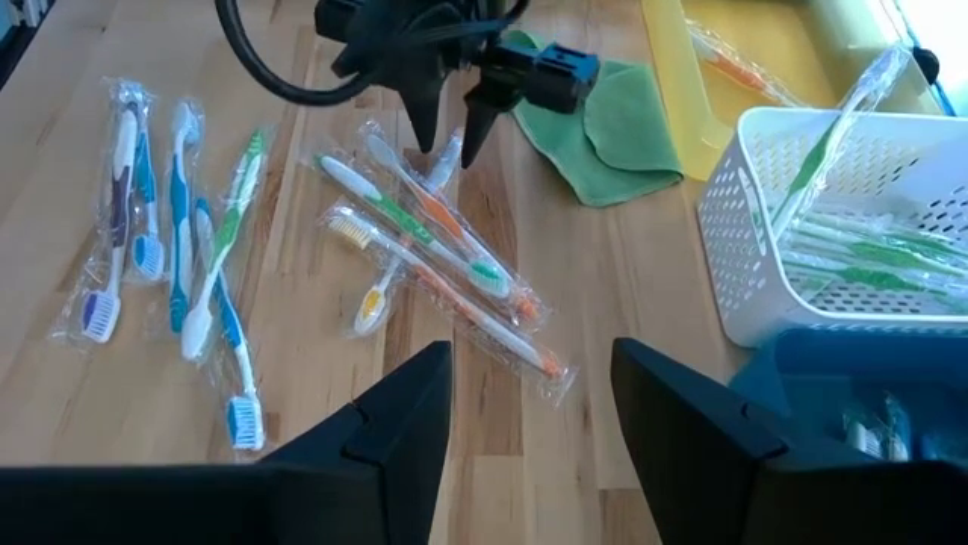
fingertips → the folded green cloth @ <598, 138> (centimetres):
32.2
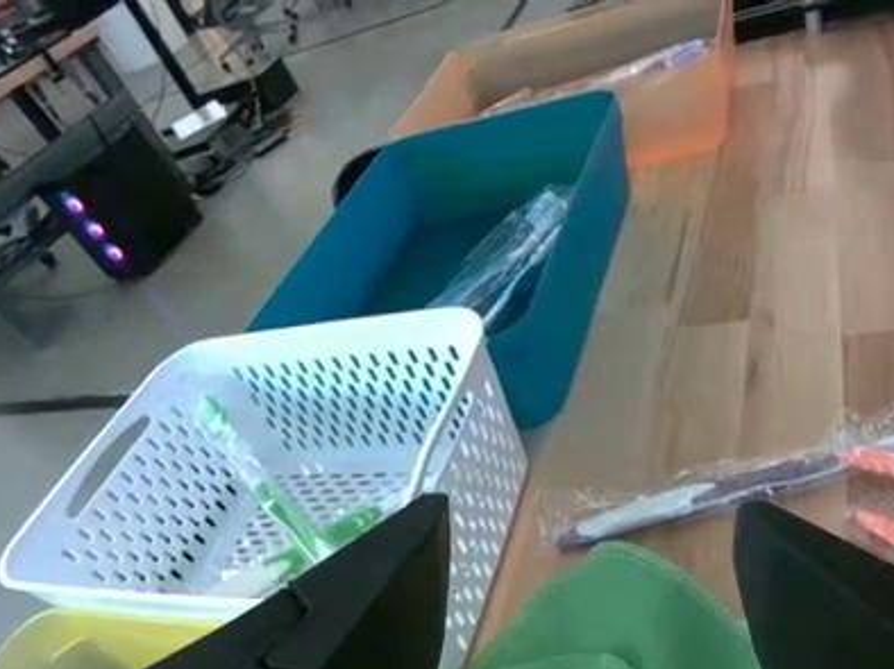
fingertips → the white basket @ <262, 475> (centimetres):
29.0
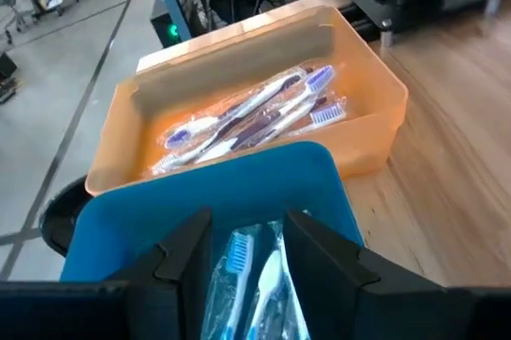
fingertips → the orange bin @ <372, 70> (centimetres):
19.9
